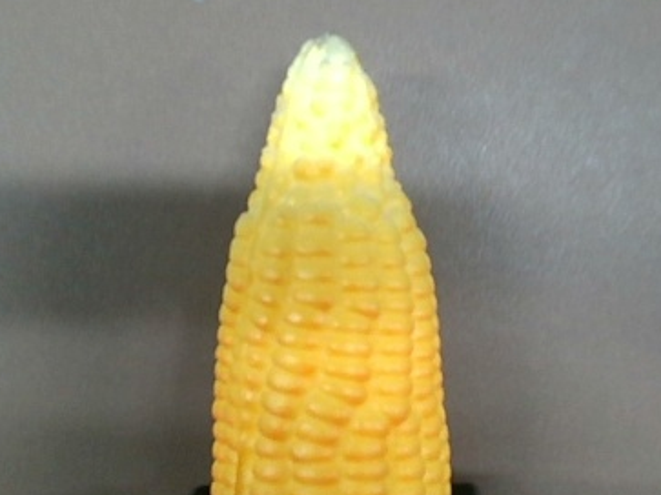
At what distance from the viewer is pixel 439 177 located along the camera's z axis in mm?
152

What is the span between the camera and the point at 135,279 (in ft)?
0.513

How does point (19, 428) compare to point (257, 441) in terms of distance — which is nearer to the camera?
point (257, 441)

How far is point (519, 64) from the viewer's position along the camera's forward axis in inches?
5.91

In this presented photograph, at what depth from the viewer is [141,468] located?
15.9cm

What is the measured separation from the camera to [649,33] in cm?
14.9

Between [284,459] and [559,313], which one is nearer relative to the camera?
[284,459]

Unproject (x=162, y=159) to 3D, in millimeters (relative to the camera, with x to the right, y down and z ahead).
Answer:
(-36, -19, 154)

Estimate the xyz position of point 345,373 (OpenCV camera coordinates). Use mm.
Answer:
(3, 23, 126)

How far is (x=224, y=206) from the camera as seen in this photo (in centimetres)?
15.4

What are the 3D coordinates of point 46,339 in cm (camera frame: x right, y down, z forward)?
(-6.2, 2.0, 15.8)

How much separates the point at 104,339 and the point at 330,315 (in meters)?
0.058

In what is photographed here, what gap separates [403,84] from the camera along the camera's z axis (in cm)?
15.1

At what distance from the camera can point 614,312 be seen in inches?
6.02

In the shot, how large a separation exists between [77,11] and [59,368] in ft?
0.251

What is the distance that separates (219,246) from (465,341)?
0.189ft

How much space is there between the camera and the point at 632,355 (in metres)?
0.153

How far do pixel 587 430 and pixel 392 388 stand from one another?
0.056 metres

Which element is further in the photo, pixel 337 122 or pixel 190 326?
pixel 190 326

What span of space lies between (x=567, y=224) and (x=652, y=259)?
0.021 metres

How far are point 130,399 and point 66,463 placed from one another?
2.0cm
